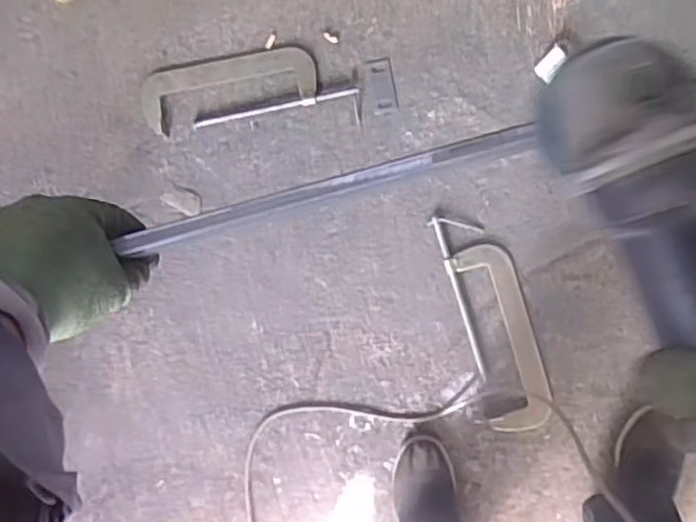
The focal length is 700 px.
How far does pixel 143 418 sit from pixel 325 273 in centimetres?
43.9

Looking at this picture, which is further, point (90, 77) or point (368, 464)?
point (90, 77)

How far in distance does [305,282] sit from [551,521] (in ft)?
1.96

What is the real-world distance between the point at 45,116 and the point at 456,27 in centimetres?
82.5

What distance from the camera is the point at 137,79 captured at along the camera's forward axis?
1.36m

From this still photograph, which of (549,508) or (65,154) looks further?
(65,154)

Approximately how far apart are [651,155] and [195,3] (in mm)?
1243

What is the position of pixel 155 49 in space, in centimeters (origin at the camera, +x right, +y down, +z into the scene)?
(-37.5, -41.4, 136.5)

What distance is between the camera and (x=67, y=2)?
1358 millimetres

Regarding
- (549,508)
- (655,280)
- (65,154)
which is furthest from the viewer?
(65,154)

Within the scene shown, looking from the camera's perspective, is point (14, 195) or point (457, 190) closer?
point (457, 190)

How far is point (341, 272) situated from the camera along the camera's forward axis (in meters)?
1.27

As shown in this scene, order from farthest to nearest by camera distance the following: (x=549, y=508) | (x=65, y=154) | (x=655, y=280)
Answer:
(x=65, y=154)
(x=549, y=508)
(x=655, y=280)

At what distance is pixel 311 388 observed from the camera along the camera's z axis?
1270mm

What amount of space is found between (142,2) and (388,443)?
97.4 centimetres

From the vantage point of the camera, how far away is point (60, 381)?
1303mm

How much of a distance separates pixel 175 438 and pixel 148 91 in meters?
0.66

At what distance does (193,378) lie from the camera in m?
1.30

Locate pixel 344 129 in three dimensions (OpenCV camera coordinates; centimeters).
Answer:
(-0.6, -24.3, 129.3)

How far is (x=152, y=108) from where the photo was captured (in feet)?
4.40

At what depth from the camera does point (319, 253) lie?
4.194 feet

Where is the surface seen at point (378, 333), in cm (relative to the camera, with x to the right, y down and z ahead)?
(5.5, 13.1, 125.9)

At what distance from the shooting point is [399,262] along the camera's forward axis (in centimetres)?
125.7
